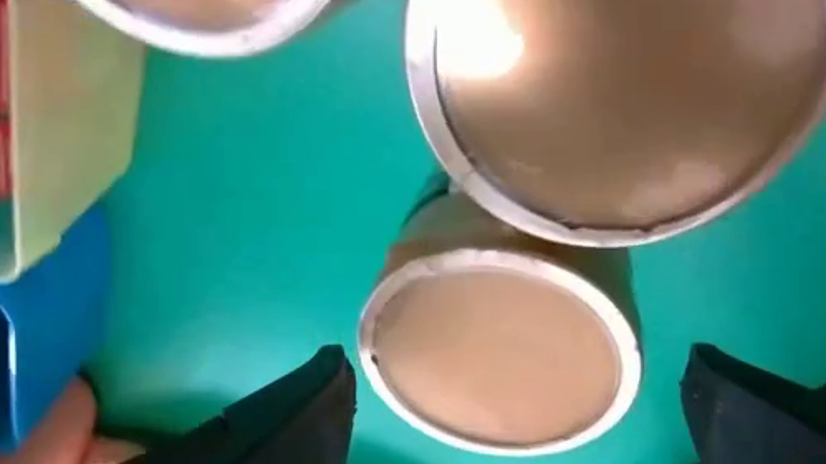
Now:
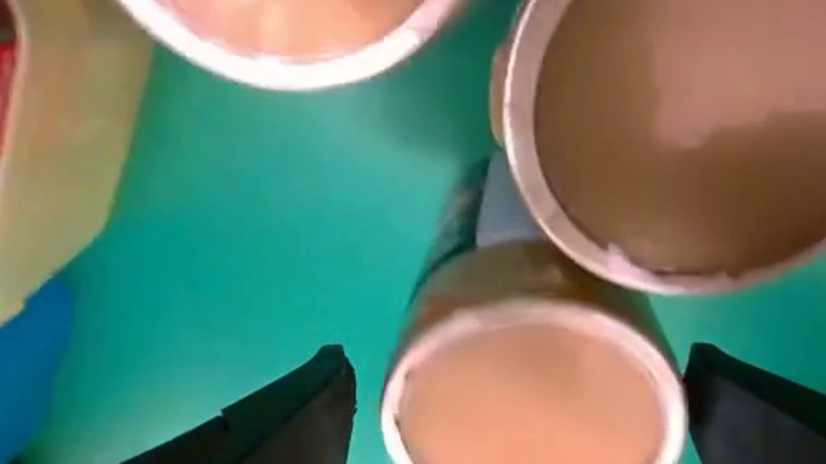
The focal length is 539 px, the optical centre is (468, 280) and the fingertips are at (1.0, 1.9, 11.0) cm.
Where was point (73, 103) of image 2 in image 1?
[74, 49]
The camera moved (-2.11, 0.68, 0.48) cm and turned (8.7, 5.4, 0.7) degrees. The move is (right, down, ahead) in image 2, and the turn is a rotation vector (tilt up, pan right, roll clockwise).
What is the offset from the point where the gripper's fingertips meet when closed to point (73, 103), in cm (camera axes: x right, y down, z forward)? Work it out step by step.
Same point in image 1: (74, 49)
Lens distortion: small
Without the rotation = (74, 49) rotated by (-8.7, -5.4, -0.7) degrees = (12, 132)
Parallax in x = 12 − 73 = -61 px
Pixels from centre = 12 − 468 = -456 px
Depth = (focal length × move right − pixels from centre × move ahead) / parallax = (539 × (-2.11) − (-456) × 0.48) / (-61) = (-1137.29 − (-218.88)) / (-61) = -918.41 / (-61) = 15.1 cm
Right of the camera = (x − centre x) × depth / focal length = (73 − 468) × 15.1 / 539 = -11.1 cm
Down from the camera = (y − centre y) × depth / focal length = (103 − 280) × 15.1 / 539 = -5.0 cm
Offset = (right, down, depth) − fingertips = (-11.1, -5.0, 15.1) − (1.0, 1.9, 11.0) = (-12.1, -6.9, 4.1) cm
Between the fingers? no
